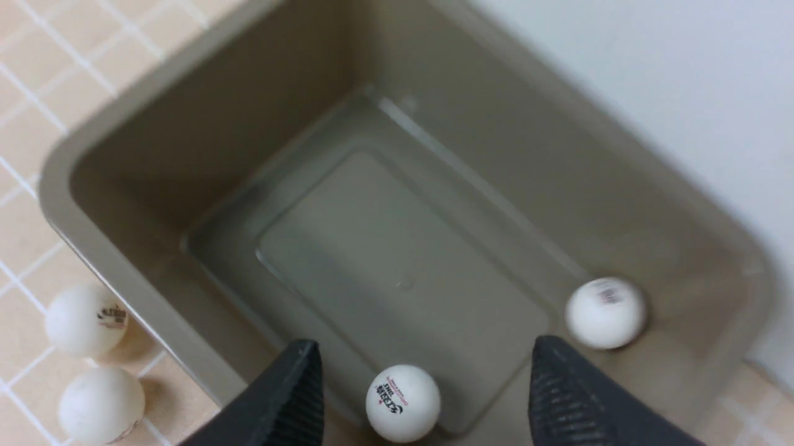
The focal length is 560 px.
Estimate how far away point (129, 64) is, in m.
0.386
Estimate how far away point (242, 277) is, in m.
0.342
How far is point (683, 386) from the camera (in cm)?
25.6
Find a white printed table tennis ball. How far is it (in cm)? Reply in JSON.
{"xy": [404, 397], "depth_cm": 29.5}
